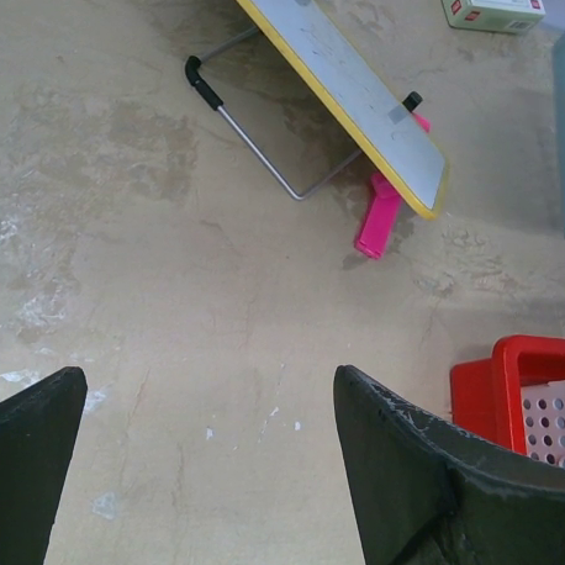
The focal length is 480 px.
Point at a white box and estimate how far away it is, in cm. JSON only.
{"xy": [522, 15], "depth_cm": 53.4}
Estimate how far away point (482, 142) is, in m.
0.510
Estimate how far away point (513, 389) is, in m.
0.351
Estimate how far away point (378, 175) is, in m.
0.440
